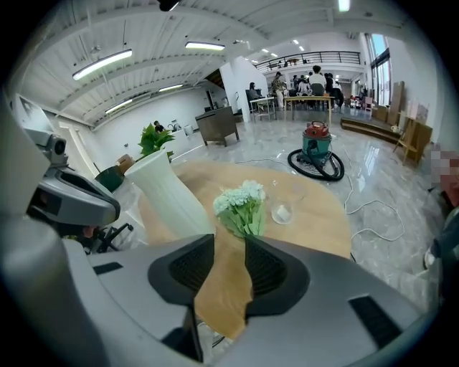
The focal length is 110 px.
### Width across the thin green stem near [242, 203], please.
About 11.3cm, judging by the image.

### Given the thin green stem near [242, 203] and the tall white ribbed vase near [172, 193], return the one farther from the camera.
The thin green stem is the more distant one.

